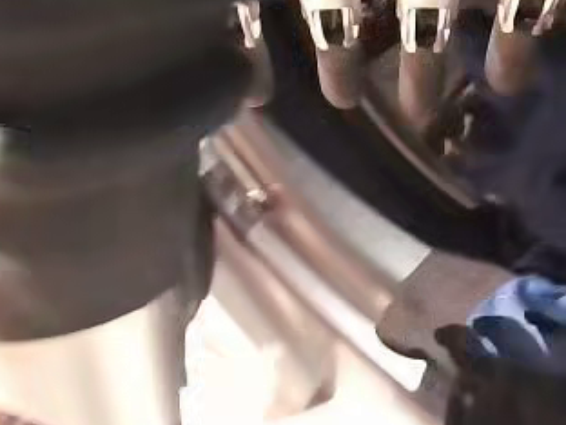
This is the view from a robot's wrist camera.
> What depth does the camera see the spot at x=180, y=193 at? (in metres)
0.07 m from the camera.
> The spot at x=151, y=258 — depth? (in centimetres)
It's roughly 7 cm from the lens.
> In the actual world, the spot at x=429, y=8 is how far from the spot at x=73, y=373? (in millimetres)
About 104 mm apart.
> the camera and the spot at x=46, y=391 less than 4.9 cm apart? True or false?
false
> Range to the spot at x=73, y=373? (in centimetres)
Depth: 7 cm.
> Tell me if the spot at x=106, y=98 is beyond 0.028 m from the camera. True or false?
true
